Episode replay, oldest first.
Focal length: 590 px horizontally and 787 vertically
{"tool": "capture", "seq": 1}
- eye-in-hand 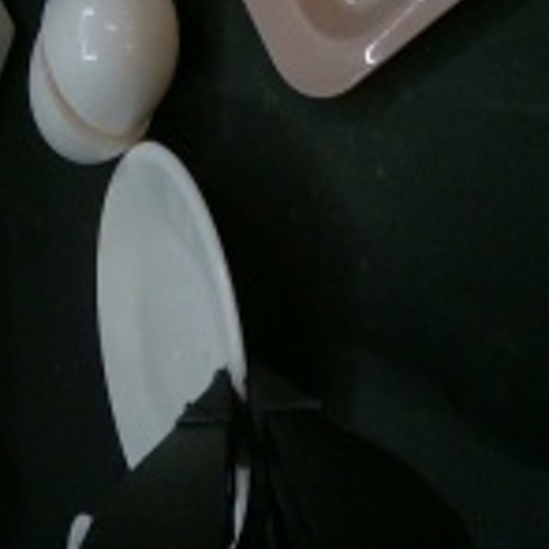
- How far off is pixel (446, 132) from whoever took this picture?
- about 15.5 cm
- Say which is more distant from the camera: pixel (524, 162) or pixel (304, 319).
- pixel (304, 319)
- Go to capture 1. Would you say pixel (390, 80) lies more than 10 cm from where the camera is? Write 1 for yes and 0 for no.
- 1
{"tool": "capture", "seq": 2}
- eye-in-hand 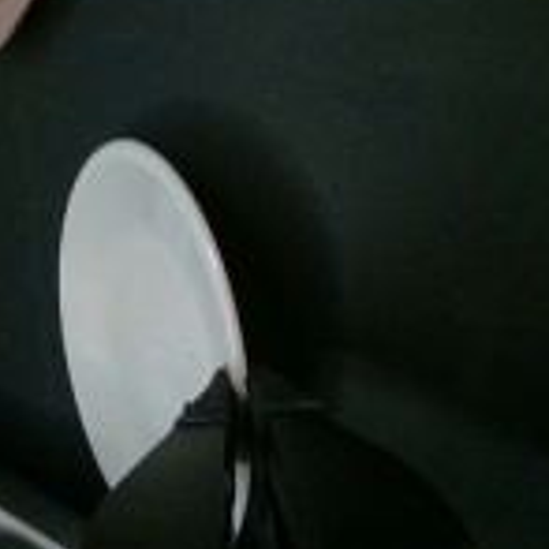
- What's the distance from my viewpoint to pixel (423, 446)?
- about 16.0 cm
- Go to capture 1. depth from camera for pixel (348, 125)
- about 16.7 cm
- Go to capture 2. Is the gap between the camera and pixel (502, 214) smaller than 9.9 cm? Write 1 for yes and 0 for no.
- 0
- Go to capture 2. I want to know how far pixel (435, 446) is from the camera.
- about 15.9 cm
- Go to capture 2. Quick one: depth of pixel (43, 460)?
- about 23.7 cm
